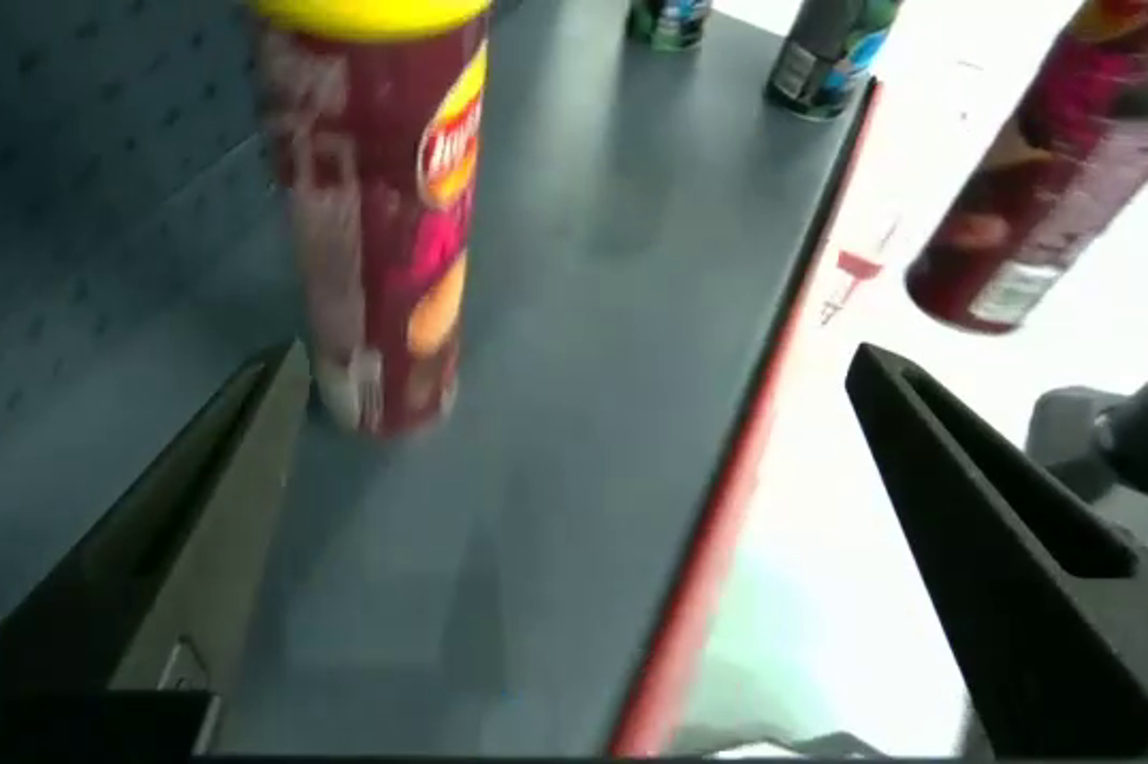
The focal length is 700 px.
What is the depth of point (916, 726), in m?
1.090
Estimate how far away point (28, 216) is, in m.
0.274
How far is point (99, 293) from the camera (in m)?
0.320
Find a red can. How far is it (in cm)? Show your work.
Location: (1112, 109)
Endpoints: (1013, 116), (1129, 200)
Apparent span = √((1129 - 1013)² + (200 - 116)²) = 143 px
Real span ≈ 6.2 cm
Depth = focal length × real span / apparent span = 700 × 6.2 / 143 = 30.3 cm
